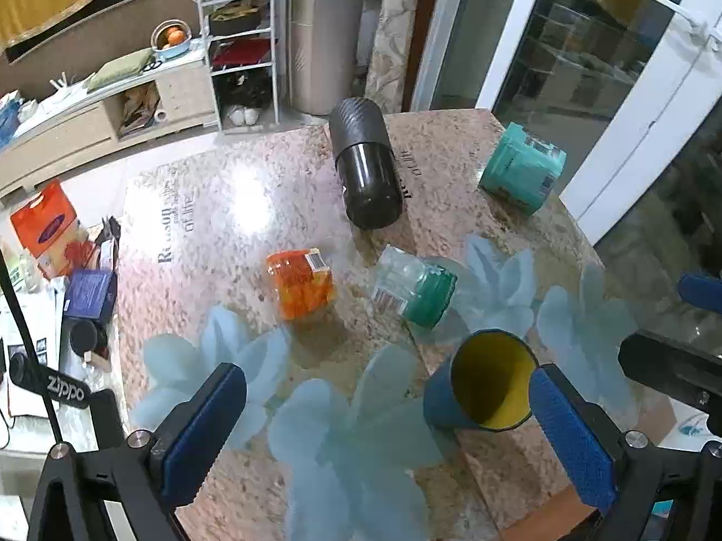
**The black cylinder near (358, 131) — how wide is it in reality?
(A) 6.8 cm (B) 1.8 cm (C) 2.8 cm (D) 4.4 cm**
A

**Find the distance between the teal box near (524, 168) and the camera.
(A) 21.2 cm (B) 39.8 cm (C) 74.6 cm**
B

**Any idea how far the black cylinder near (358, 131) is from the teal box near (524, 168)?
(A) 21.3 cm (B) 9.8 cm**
A

